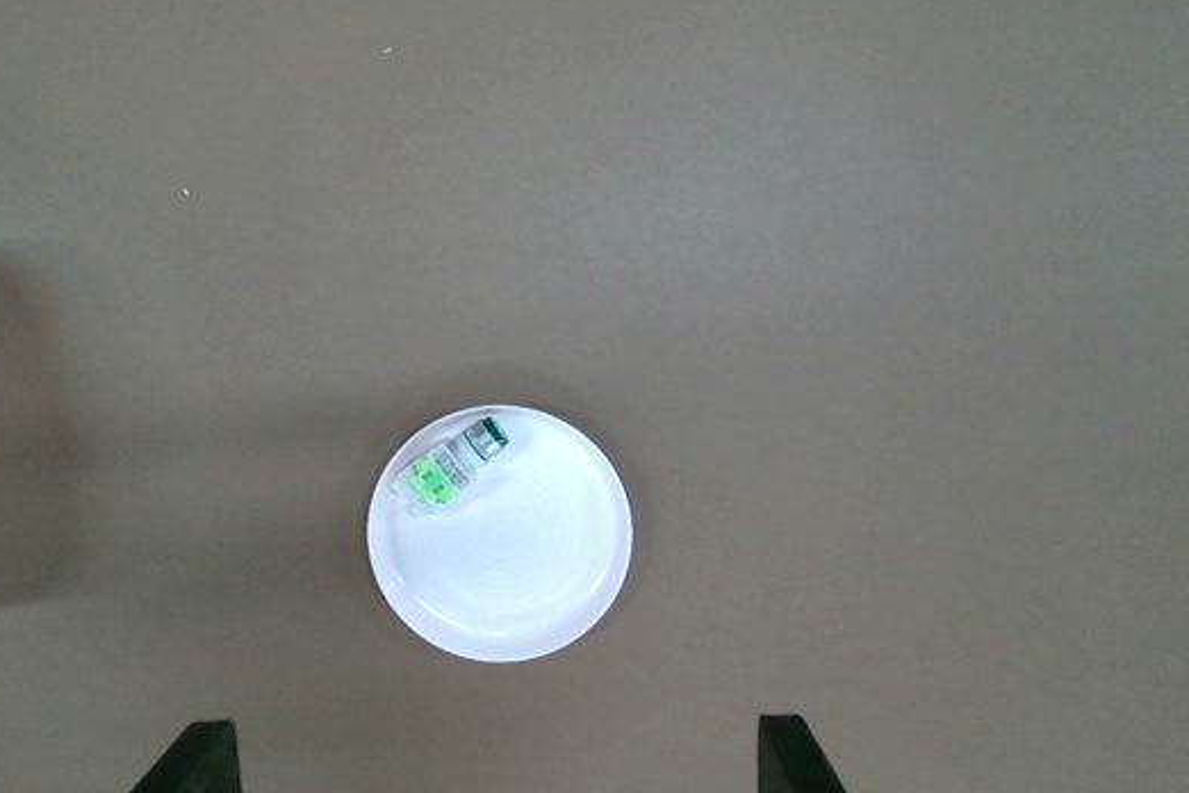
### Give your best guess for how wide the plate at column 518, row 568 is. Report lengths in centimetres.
18.5 centimetres

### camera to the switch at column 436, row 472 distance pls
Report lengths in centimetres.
59.7 centimetres

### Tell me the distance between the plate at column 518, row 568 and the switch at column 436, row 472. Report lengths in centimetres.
9.7 centimetres

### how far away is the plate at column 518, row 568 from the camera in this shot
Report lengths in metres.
0.634 metres

